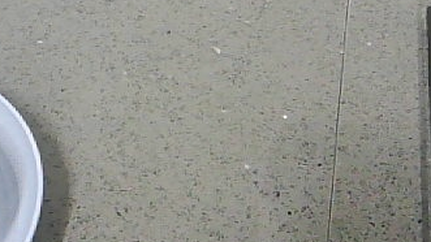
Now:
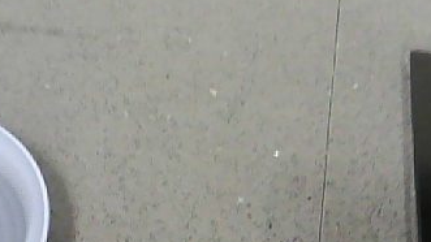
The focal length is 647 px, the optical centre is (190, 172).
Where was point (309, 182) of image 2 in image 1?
[319, 148]
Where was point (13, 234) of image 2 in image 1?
[5, 203]
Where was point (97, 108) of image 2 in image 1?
[93, 67]
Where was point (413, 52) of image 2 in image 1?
[430, 8]
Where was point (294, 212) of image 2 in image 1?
[304, 180]
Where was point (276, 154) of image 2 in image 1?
[285, 117]
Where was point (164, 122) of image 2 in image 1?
[165, 83]
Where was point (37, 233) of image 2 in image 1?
[30, 201]
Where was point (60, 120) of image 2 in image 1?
[55, 79]
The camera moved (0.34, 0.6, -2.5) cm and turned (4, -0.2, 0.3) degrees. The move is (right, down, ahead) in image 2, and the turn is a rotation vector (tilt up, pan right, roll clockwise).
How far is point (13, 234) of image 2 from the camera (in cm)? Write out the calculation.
In image 1: (5, 203)
Lens distortion: small
Corrected for the turn = (5, 203) rotated by (-4, 0.2, -0.3) degrees = (7, 249)
Disparity in y = 249 - 234 = 15 px
Pixels from centre = 249 - 172 = 77 px
Depth = (focal length * move down - pixels from centre * move ahead) / disparity = (647 * 0.6 - 77 * (-2.5)) / 15 = (388.2 - (-192.5)) / 15 = 580.7 / 15 = 38.7 cm
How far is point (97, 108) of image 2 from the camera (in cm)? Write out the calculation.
In image 1: (93, 67)
Lens distortion: small
Corrected for the turn = (93, 67) rotated by (-4, 0.2, -0.3) degrees = (96, 113)
Disparity in y = 113 - 108 = 5 px, too small to triangulate
Estimated depth ≈ 49.2 cm
